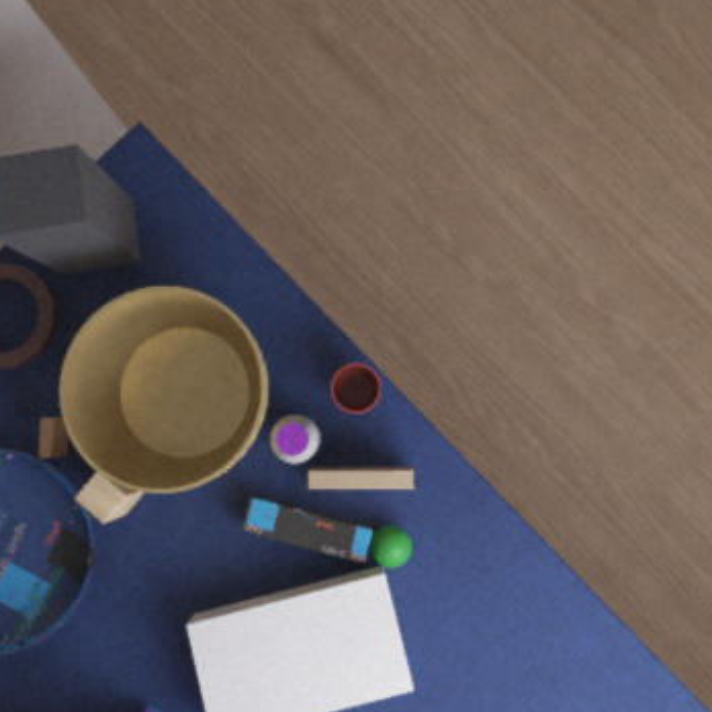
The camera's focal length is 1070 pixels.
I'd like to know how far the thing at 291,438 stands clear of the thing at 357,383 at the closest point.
1 inch.
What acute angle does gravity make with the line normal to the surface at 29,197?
0 degrees.
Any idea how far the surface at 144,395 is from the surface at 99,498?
5 inches.
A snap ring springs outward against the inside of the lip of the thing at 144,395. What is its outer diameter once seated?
7 inches.
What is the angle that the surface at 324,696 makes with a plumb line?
90 degrees.
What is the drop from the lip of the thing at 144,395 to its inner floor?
5 inches.
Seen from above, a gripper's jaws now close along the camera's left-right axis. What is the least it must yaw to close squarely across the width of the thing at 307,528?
76 degrees.
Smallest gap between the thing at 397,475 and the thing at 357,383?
2 inches.
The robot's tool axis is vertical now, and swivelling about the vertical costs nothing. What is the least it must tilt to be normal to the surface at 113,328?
82 degrees.
